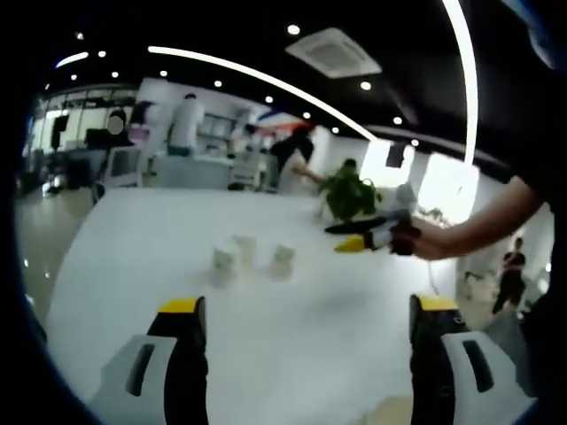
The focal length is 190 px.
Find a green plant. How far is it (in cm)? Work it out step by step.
Pixel: (349, 197)
Edges: (338, 171), (359, 213)
Apparent size = √((359 - 338)² + (213 - 171)²) = 47 px
Real size ≈ 21.2 cm
Depth = focal length · real size / apparent size = 190 · 21.2 / 47 = 85.7 cm
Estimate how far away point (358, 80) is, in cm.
278.1
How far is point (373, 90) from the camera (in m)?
2.98
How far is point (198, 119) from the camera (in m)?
1.83
